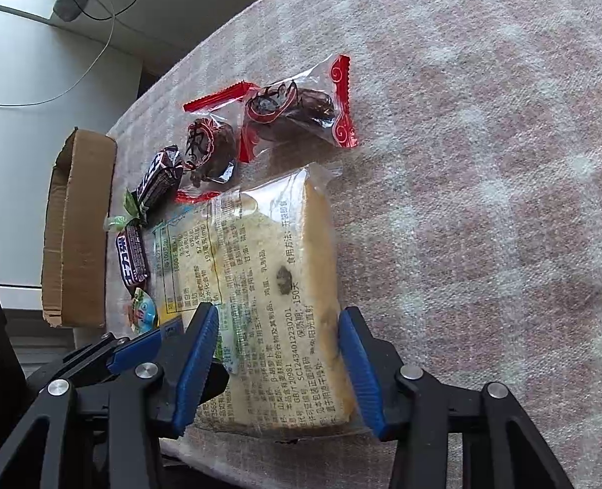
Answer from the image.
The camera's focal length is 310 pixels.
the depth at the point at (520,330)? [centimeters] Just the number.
10
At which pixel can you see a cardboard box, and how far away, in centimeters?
(79,230), 29 centimetres
